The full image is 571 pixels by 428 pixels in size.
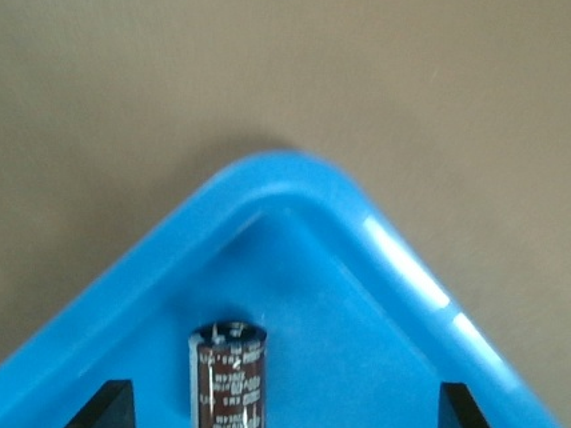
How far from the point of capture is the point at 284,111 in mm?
209

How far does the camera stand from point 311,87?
0.685 feet

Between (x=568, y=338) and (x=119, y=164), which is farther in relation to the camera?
(x=568, y=338)

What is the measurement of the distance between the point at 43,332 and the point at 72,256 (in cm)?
3.6

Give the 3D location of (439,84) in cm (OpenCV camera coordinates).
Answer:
(6.5, -5.4, 21.3)

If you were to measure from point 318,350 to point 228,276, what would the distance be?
0.165 ft

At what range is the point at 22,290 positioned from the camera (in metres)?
0.210

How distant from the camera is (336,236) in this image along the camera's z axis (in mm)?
197

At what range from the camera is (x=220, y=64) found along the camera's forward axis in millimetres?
205

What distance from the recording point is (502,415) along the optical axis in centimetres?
20.5

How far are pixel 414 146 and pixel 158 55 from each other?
10.9 cm

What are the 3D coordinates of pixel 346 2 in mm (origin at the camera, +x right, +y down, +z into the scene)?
(24, -85, 205)

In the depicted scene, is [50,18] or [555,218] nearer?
[50,18]

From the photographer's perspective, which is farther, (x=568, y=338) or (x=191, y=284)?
(x=568, y=338)

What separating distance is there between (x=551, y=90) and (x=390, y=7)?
0.080 m

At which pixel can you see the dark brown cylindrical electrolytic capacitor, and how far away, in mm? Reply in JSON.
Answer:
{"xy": [228, 390], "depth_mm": 195}

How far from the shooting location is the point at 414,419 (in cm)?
23.1

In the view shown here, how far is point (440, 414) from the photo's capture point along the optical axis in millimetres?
145
